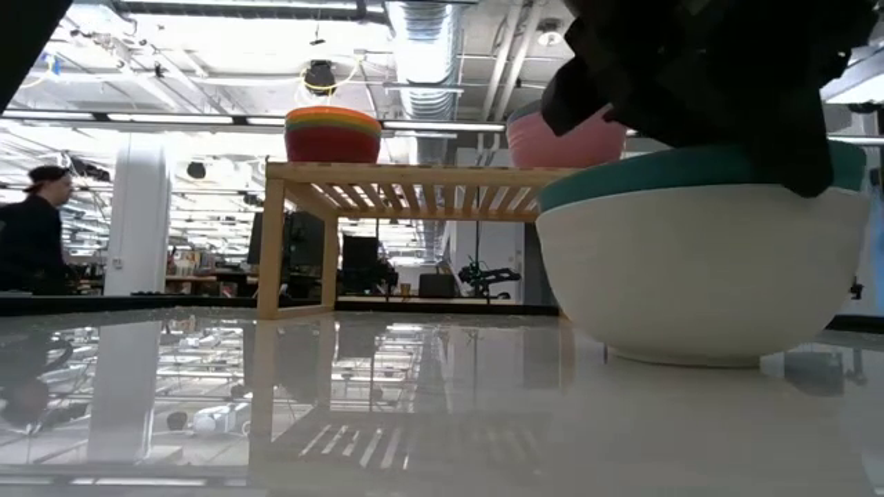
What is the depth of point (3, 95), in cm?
34.4
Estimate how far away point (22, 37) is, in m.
0.32
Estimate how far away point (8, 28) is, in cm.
31.5
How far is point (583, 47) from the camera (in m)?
0.18
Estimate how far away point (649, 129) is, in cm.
18.5
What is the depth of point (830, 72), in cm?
41.4
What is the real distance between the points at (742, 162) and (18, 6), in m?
0.45
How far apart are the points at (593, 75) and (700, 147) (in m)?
0.05
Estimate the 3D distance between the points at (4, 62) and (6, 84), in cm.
1.9
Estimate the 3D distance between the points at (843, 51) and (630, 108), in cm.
42.1
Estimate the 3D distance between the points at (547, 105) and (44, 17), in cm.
36.1
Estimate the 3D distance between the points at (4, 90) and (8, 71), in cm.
1.8
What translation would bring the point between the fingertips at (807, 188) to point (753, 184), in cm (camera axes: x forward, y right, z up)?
0.9, -1.4, 0.3
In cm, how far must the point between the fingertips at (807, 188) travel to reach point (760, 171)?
1.7
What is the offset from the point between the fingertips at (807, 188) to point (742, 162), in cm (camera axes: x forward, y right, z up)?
0.4, -2.1, 1.1
